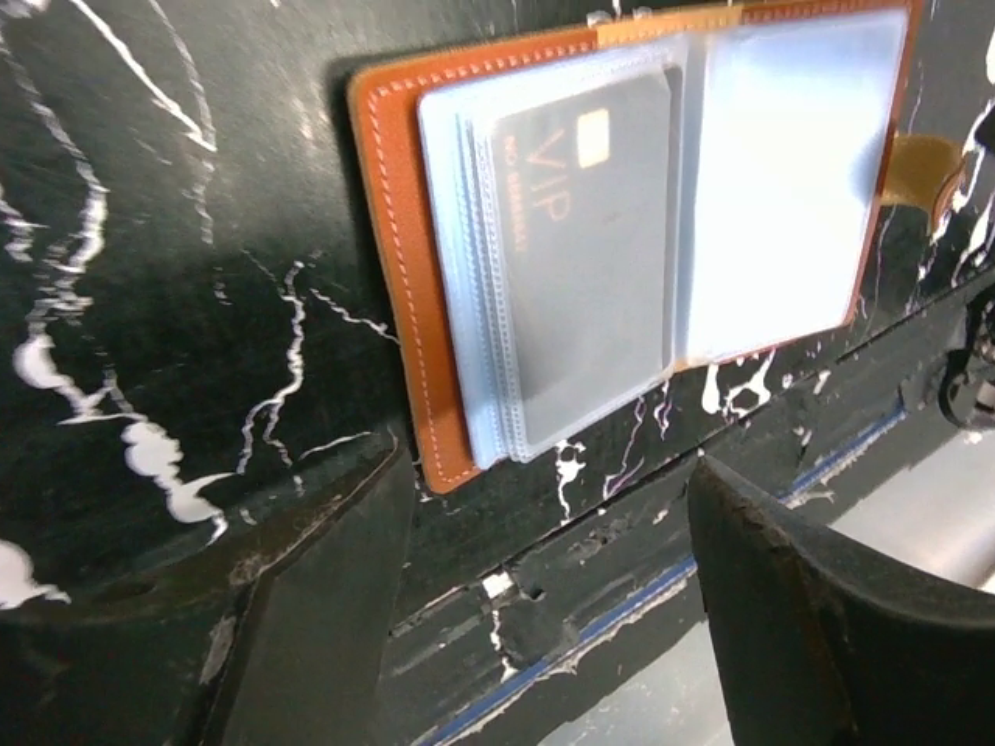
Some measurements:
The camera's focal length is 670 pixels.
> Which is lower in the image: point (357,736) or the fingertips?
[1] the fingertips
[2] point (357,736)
2
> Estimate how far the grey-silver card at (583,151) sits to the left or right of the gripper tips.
Right 0.8 centimeters.
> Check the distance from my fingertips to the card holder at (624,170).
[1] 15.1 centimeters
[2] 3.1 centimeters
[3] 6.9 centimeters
3
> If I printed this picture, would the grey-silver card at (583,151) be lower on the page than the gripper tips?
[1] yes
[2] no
2
